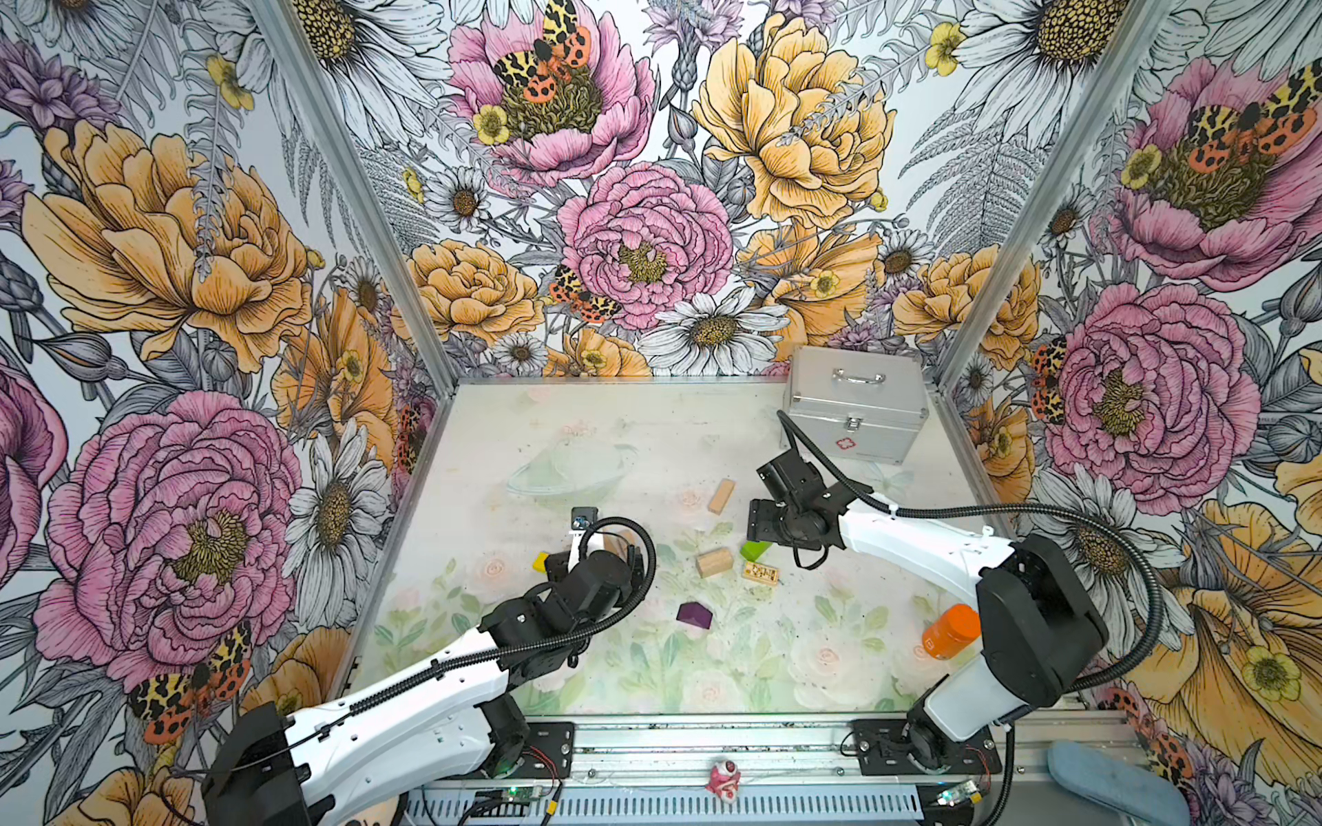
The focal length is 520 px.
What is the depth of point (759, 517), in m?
0.818
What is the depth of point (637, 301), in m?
1.112
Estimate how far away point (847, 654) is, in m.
0.849
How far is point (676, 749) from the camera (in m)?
0.770
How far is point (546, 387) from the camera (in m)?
1.247
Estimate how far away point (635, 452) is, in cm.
110.7
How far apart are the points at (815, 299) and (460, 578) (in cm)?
88.3
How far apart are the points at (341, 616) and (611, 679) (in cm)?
47.3
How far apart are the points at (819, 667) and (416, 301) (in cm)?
103.2
